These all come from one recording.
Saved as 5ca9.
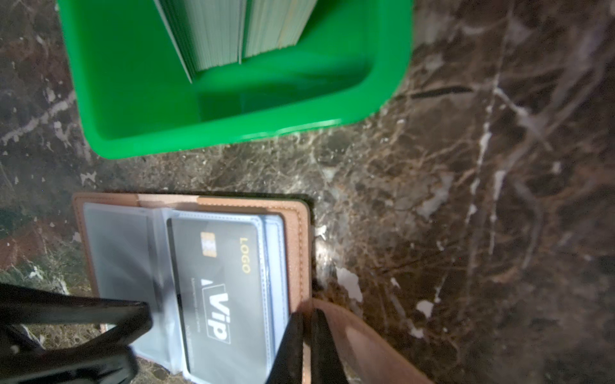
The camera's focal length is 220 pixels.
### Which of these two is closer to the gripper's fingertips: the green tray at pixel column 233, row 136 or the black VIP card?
black VIP card

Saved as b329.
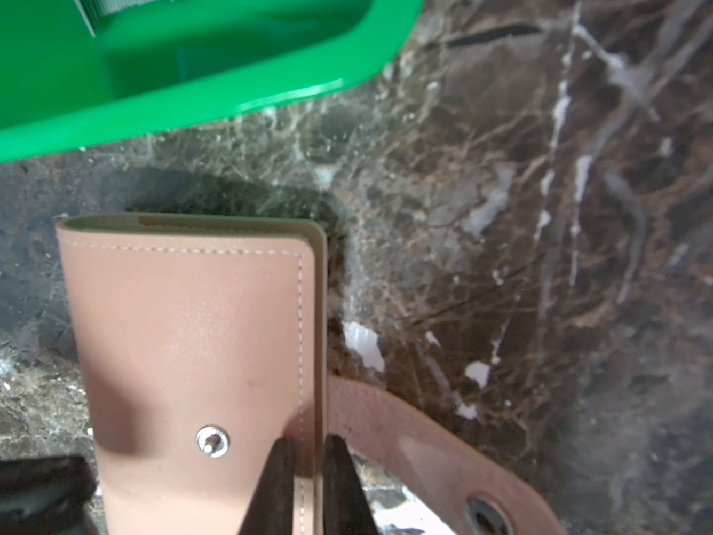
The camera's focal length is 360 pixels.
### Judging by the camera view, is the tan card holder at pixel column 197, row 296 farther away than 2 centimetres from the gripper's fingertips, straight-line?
Yep

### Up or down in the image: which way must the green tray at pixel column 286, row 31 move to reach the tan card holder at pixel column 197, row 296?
down

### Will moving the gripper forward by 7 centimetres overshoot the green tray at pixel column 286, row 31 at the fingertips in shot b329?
Yep

